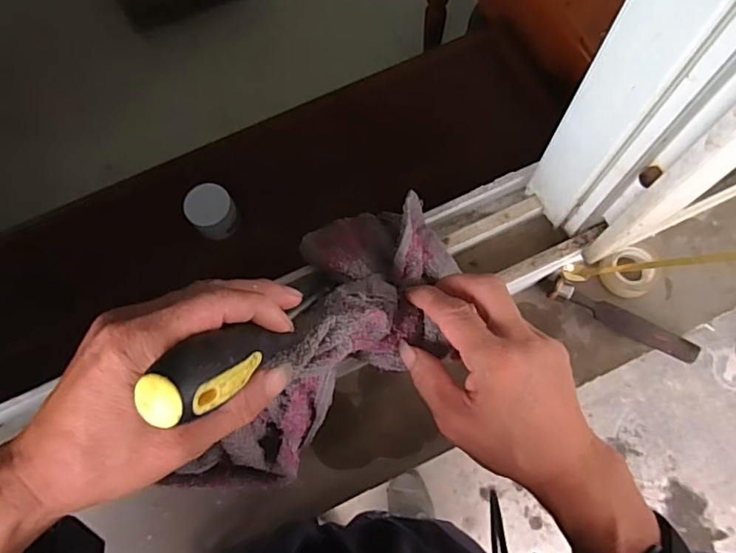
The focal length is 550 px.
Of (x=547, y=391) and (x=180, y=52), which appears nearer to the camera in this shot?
(x=547, y=391)

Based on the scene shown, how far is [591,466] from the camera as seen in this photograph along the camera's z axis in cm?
32.2

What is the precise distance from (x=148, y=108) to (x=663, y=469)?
1695 mm

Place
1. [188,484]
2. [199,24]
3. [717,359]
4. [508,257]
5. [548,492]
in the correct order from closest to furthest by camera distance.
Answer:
[548,492]
[188,484]
[508,257]
[717,359]
[199,24]

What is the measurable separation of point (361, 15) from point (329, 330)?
59.44 inches

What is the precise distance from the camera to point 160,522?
41.0cm

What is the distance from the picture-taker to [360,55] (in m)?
1.621

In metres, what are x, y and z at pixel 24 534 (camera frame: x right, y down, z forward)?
(-0.155, 0.116, 0.247)

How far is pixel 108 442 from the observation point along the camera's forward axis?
0.805 ft

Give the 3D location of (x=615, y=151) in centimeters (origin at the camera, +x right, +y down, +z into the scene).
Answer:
(14.1, -7.1, 31.0)

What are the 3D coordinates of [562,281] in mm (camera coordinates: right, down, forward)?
(154, 4, 432)

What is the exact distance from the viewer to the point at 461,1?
4.334 feet

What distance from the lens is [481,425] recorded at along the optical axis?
32.4 cm

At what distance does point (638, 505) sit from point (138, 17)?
5.821 ft

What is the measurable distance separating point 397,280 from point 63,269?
1.856 feet

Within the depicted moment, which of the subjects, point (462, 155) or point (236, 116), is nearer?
point (462, 155)

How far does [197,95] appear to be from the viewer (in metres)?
1.709

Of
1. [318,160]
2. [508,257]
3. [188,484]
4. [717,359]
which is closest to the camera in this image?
[188,484]

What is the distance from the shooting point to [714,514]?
3.994 ft

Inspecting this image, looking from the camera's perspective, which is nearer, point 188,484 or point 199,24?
point 188,484

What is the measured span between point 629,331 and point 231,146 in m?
0.641

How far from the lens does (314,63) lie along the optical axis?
168.0 centimetres

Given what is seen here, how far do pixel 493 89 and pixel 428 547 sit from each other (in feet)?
2.379
